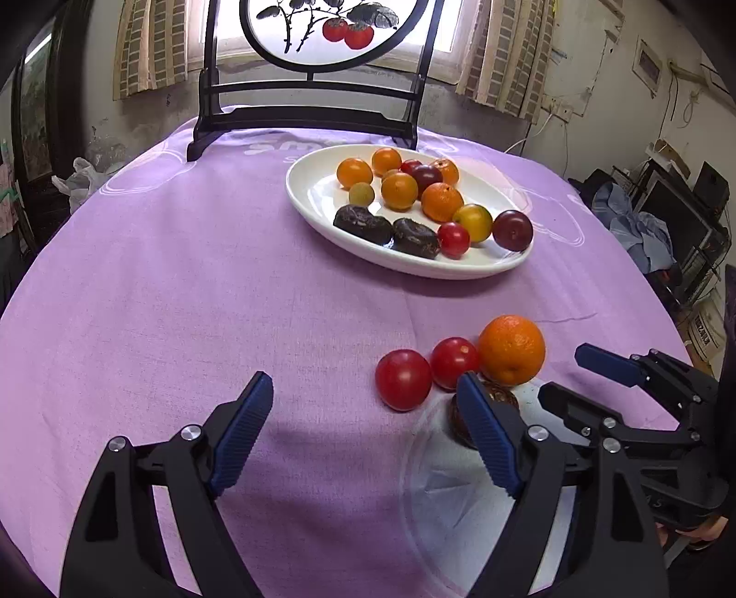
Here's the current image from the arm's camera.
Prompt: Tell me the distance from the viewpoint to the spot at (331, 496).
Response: ~11 centimetres

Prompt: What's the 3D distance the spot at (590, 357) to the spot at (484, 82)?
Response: ~89 centimetres

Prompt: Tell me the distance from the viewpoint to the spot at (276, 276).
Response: ~20 centimetres

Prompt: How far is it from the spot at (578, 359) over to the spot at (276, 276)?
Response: ~23 centimetres

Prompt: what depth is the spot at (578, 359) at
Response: ~16 centimetres

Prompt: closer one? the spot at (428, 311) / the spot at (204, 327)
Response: the spot at (204, 327)

